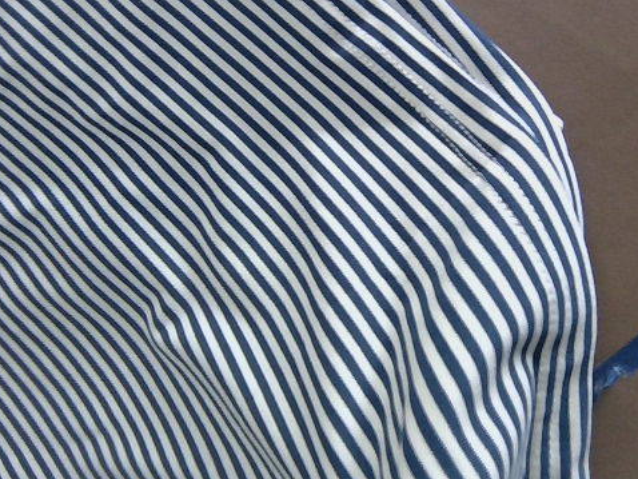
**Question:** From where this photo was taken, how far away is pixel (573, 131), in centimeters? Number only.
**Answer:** 22.3

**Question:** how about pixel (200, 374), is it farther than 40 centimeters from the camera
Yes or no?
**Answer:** No

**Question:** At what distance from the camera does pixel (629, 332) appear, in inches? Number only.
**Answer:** 8.8

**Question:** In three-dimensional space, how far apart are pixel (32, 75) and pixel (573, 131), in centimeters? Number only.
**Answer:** 21.9

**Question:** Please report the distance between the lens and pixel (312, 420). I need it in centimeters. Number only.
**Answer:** 21.0

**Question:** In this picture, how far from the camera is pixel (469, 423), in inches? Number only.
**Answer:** 7.3

